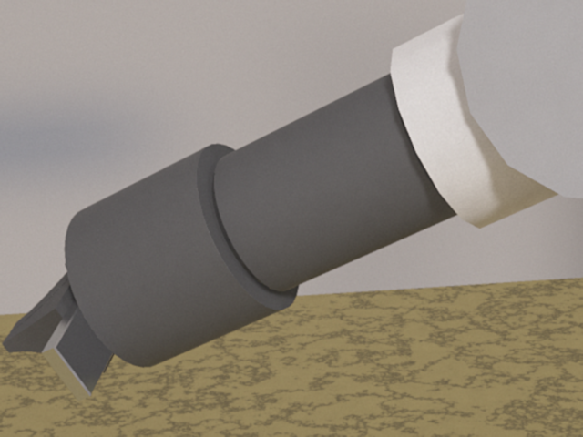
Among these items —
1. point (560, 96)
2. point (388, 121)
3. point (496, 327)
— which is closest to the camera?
point (560, 96)

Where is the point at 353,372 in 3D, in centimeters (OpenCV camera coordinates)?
(17.2, 42.5, 373.7)

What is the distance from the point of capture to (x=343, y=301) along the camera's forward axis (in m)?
4.505

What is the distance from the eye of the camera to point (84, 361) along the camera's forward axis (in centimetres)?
44.7

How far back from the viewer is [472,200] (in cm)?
41.1

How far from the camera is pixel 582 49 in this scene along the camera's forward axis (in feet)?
1.218

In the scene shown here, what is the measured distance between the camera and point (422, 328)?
4156 mm

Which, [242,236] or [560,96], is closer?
[560,96]

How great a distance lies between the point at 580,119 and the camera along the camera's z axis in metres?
0.375

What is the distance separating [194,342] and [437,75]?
0.130 metres

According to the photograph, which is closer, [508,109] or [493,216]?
[508,109]

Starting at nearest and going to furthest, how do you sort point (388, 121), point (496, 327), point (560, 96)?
point (560, 96)
point (388, 121)
point (496, 327)

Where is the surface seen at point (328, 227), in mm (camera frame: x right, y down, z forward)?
(12, 3, 429)

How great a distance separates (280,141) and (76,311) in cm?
9.0

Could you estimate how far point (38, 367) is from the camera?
389.4 cm

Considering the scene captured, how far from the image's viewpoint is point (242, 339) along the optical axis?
161.69 inches

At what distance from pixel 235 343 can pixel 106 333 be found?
3.620m

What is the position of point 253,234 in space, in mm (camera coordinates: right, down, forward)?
(-12, 5, 436)

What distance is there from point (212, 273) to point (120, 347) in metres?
0.048

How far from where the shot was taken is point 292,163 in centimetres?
43.0

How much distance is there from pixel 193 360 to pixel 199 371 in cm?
11.0

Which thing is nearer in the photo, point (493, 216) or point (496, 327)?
point (493, 216)

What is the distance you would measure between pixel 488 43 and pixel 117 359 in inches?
143.12
